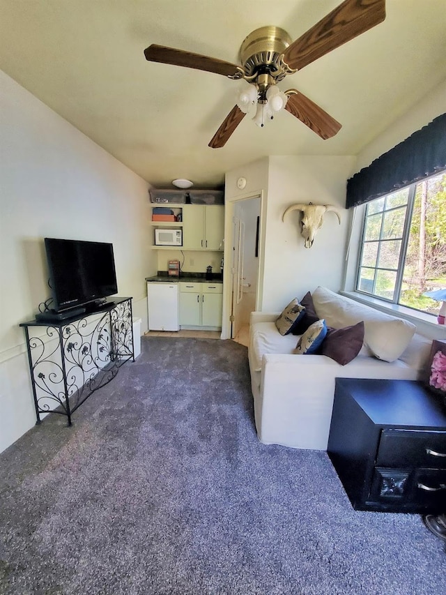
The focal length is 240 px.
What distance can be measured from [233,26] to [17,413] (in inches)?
107

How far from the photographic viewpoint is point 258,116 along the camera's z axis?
53.7 inches

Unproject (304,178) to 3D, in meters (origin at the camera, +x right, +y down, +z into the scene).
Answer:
(0.98, -1.43, 2.88)

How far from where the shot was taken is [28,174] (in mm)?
1767

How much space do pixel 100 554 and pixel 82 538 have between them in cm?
13

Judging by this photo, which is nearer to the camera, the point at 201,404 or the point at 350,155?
the point at 201,404

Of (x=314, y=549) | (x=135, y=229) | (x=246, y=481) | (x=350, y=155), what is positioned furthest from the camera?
(x=135, y=229)

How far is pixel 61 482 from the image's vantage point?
1.40m

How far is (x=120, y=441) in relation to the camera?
1.71m

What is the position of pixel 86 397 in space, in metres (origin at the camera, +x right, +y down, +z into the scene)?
(-1.25, 0.92, 2.19)

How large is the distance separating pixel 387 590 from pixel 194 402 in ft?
5.01

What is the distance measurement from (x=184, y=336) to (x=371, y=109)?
3426mm

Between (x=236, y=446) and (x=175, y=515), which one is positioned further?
(x=236, y=446)

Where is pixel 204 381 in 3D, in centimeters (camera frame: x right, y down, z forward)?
(-19, 88, 251)

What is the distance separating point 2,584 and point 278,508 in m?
1.22

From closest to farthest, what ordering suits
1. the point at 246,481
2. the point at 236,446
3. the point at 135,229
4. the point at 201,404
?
the point at 246,481 → the point at 236,446 → the point at 201,404 → the point at 135,229

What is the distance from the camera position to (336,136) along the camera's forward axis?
2311 mm

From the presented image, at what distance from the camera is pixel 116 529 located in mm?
1157

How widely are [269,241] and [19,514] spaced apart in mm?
3009

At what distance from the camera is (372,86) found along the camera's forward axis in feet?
5.30

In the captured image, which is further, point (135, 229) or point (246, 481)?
point (135, 229)

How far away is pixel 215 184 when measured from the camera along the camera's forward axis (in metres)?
4.01

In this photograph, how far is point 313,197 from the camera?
2910 mm
